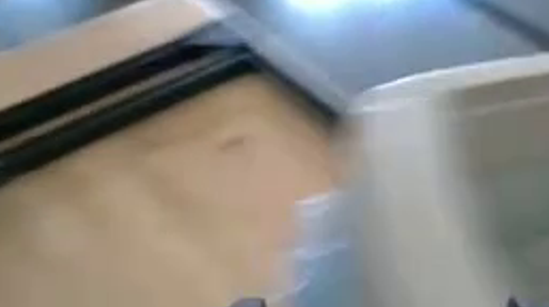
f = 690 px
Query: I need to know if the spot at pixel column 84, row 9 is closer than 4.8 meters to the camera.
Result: yes
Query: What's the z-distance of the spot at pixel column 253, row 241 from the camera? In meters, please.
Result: 0.58 meters
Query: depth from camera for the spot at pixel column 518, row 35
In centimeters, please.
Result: 226 centimeters
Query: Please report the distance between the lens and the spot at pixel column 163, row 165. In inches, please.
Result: 25 inches
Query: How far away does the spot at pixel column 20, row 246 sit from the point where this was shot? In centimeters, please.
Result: 58 centimeters
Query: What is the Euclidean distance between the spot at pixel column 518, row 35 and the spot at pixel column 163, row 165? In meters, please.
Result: 1.89 meters
